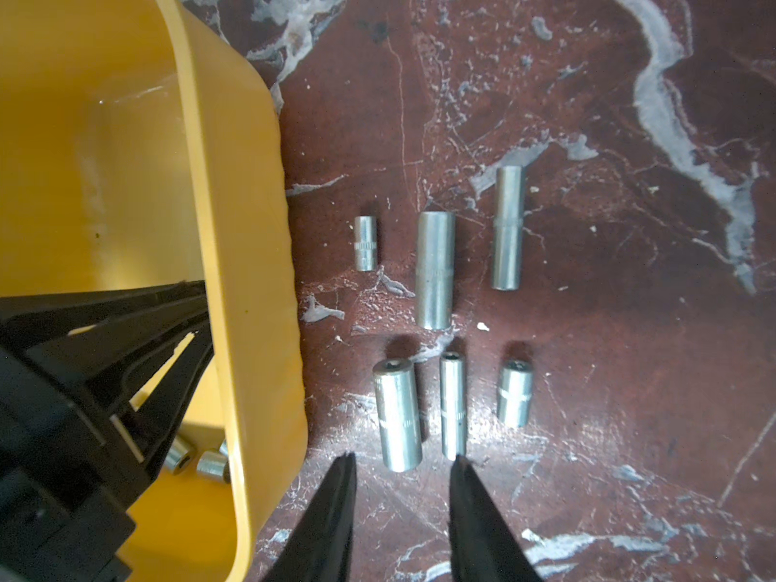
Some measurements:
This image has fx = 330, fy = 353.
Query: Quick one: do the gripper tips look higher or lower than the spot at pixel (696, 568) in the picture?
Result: higher
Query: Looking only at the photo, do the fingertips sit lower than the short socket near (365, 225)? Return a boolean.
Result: true
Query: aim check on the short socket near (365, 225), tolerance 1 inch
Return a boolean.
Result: false
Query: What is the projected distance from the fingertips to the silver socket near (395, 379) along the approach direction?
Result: 5.5 centimeters
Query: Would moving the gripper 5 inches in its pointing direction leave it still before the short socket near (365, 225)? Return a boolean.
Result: false
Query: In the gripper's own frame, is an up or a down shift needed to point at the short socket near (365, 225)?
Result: up
